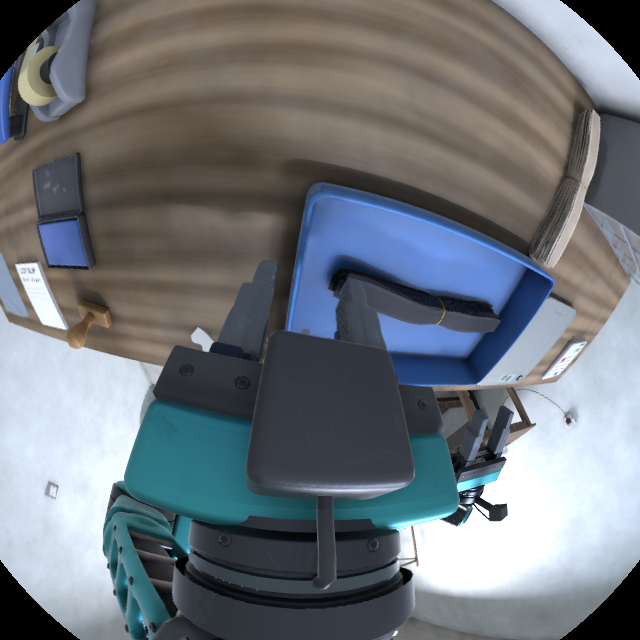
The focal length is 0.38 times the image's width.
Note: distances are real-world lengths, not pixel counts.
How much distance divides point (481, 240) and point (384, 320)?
14.9cm

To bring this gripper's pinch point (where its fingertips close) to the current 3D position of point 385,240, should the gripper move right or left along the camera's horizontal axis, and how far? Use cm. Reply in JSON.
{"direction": "right", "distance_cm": 7.1}

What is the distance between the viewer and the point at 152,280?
0.763 feet

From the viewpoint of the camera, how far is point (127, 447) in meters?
1.25

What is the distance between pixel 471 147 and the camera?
15.3 cm

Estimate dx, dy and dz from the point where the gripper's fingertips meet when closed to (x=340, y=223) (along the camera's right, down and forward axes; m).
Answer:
(0.026, -0.065, 0.048)

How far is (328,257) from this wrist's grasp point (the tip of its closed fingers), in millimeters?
82

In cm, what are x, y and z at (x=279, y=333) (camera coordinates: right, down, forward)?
(-0.9, 0.3, 5.5)

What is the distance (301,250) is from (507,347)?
0.30 meters

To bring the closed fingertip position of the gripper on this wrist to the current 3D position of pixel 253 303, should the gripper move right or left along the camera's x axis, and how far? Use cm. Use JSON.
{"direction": "left", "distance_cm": 2.3}

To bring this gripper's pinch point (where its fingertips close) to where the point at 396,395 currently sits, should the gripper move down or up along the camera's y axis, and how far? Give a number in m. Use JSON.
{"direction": "down", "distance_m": 0.038}

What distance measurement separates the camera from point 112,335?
0.28 metres

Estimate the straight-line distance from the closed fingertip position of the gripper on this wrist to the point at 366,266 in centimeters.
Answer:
10.1

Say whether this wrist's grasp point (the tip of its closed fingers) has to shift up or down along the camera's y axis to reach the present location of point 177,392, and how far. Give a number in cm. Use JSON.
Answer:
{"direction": "down", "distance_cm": 4.2}

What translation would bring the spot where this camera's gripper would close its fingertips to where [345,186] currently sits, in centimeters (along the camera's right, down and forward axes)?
(3.0, -9.4, 2.9)

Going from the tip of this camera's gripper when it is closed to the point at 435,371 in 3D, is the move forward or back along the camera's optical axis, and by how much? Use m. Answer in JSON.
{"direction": "forward", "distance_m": 0.159}

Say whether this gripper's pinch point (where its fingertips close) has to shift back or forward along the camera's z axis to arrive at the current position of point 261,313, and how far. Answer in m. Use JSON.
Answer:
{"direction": "back", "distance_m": 0.051}

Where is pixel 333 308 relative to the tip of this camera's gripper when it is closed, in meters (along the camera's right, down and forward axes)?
(0.023, 0.009, 0.112)

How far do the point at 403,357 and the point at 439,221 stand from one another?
0.688 feet

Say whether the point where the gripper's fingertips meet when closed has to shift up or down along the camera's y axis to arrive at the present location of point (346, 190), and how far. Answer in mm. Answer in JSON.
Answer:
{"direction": "up", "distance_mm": 77}
